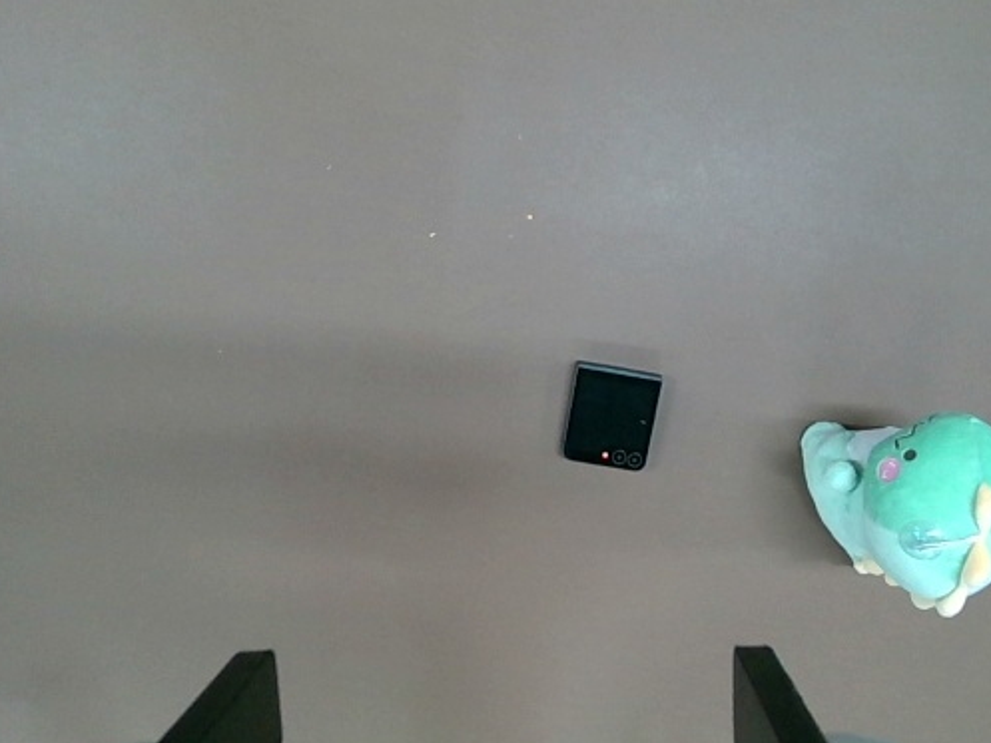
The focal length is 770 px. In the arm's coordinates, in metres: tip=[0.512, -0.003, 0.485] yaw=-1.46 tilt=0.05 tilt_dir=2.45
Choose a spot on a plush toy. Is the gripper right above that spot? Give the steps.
Plush toy: at (926, 502)
Spot straight below the gripper: (561, 363)
Offset right in the image ≈ 0.237 m
Offset up in the image ≈ -0.070 m
Image right, in the arm's axes = (cos(yaw), sin(yaw)) = (cos(-1.46), sin(-1.46)) = (0.111, -0.994)
Image up, in the arm's axes = (-sin(yaw), cos(yaw)) = (0.994, 0.111)
Move = offset right * image right + offset up * image up = 0.237 * (0.111, -0.994) + (-0.070) * (0.994, 0.111) = (-0.043, -0.243) m
Goal = tip + move = (0.512, -0.003) + (-0.043, -0.243) = (0.469, -0.246) m
Length of the move = sqrt((-0.043)^2 + (-0.243)^2) = 0.247 m
Lined up (within 0.02 m)? 0.247 >= 0.02, so no
